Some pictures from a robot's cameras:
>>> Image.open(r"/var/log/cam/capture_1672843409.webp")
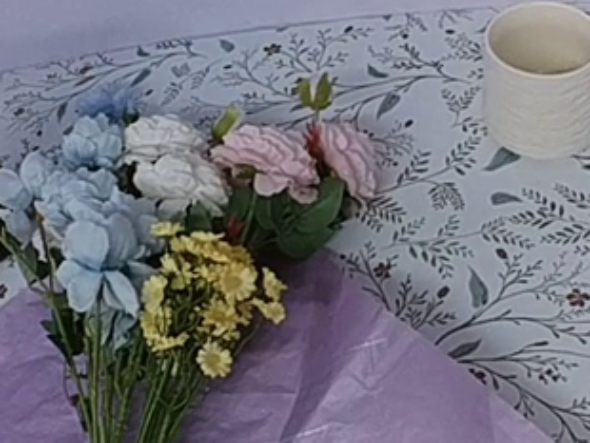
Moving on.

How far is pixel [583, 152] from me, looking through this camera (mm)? approximately 466 mm
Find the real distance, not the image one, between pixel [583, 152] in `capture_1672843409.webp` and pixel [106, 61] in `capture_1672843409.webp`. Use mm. approximately 527 mm
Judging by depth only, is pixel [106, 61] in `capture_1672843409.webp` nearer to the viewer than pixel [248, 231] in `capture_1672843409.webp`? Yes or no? no
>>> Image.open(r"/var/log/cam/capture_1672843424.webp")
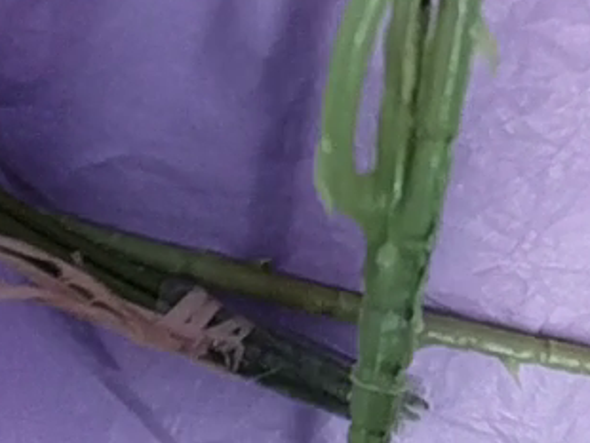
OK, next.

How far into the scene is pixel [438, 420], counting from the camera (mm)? approximately 111 mm
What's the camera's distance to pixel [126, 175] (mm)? approximately 98 mm
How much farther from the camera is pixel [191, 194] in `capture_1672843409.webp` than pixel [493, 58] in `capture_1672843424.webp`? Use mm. 357 mm
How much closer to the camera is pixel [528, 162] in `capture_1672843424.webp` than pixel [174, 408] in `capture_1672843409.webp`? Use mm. 300 mm
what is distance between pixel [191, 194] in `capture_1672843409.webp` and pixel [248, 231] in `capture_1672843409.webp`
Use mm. approximately 48 mm
